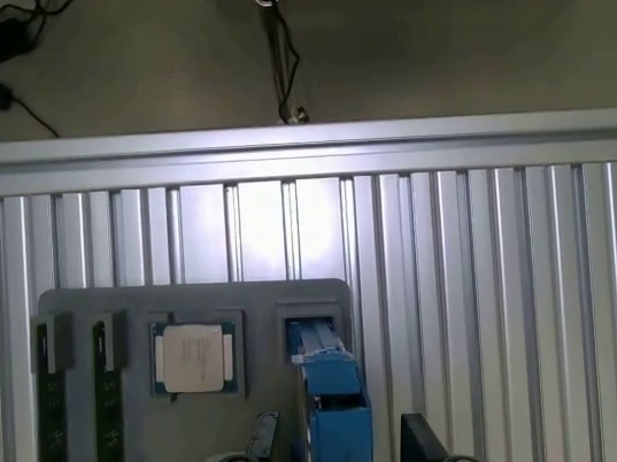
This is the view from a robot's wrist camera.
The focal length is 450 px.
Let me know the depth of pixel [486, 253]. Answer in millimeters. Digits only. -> 308
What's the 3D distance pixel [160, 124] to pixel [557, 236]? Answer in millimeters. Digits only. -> 1060
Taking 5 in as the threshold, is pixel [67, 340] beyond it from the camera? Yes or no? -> Yes.
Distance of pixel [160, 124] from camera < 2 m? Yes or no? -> Yes.
